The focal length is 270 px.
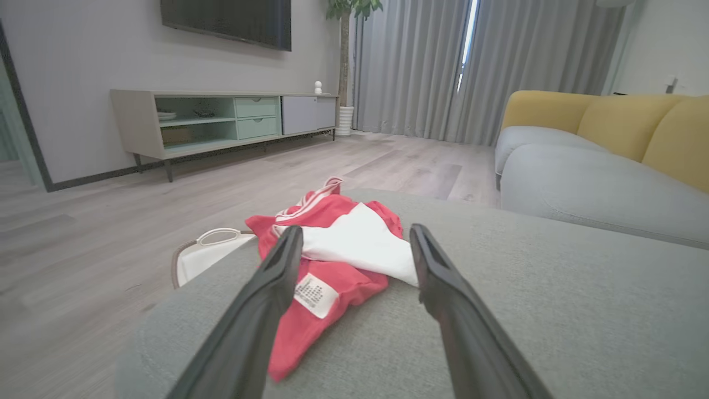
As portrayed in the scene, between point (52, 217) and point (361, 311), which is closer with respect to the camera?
point (361, 311)

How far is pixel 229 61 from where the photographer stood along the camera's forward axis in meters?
2.124

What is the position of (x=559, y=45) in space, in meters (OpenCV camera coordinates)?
(2.244, -1.811, 2.835)

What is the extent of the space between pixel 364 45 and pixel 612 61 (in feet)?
9.365

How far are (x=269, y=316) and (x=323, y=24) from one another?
145.33 inches

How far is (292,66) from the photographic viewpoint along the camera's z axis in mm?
2773

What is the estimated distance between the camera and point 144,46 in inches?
62.44

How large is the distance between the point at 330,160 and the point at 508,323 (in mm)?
2158

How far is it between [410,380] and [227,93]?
6.576ft

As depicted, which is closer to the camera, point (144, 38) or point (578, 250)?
point (578, 250)

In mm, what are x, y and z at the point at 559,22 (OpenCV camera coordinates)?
(2206, -2030, 2767)

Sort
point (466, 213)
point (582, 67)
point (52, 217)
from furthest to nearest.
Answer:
point (582, 67), point (52, 217), point (466, 213)

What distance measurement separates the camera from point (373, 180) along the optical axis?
72.20 inches

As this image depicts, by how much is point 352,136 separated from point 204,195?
2.417 meters

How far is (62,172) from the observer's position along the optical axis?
1.390 m

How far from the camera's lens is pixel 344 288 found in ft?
0.761

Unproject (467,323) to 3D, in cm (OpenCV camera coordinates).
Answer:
(2.7, 2.7, 6.5)

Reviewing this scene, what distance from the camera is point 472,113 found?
3423mm

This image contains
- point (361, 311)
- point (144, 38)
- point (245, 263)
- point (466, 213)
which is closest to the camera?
point (361, 311)

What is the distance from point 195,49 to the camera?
6.119 ft

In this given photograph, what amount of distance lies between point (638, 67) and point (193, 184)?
3516mm

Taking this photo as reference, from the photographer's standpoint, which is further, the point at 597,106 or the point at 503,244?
the point at 597,106

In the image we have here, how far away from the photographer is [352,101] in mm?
4016
